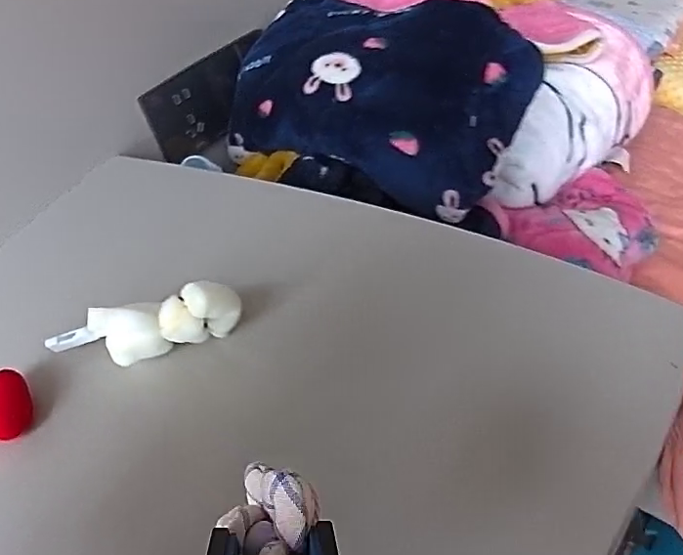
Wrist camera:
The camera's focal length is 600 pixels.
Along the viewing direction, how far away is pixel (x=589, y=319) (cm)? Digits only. 26
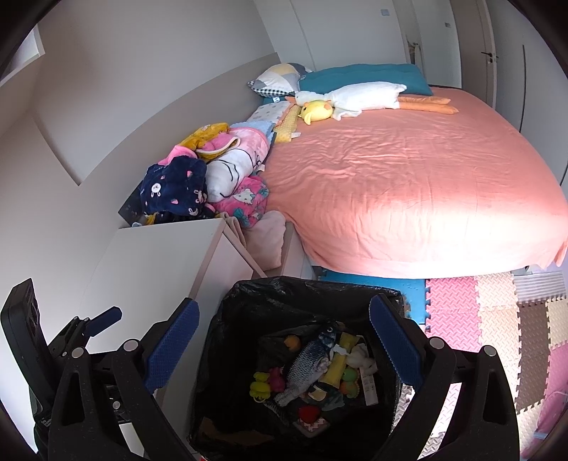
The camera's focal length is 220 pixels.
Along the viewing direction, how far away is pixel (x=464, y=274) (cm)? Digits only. 73
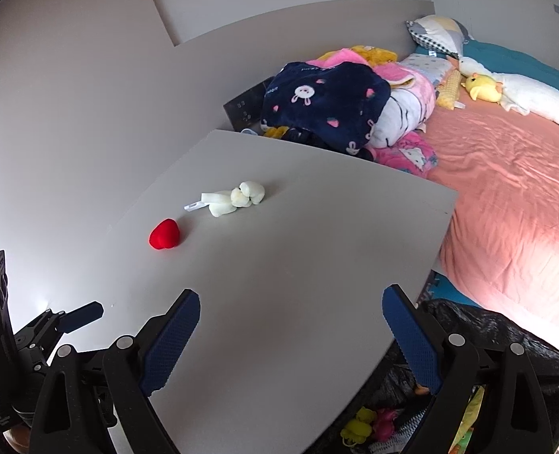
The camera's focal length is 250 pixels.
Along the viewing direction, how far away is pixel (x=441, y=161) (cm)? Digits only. 59
